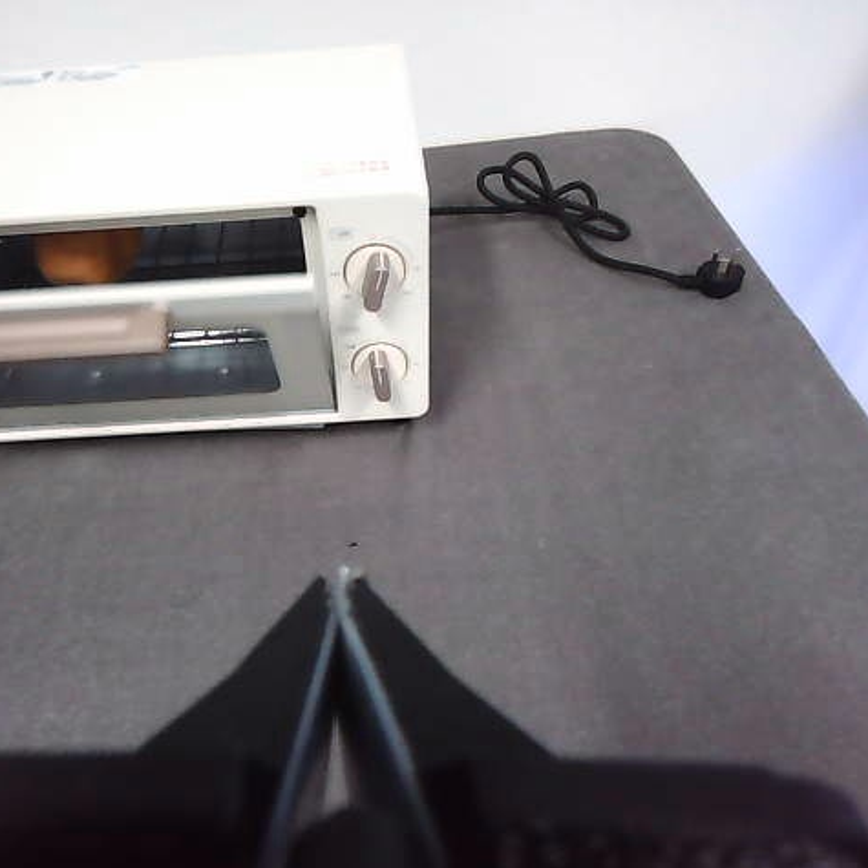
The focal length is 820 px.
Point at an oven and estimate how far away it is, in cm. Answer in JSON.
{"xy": [150, 128], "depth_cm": 52.0}
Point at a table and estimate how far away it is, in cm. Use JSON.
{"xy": [624, 476], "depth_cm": 56.5}
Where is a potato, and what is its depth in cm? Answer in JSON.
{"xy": [84, 253], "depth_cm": 53.7}
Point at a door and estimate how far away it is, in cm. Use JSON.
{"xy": [41, 337], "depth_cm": 46.4}
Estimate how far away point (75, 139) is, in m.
0.515
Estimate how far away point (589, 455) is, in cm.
57.9
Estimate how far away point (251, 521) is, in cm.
55.5
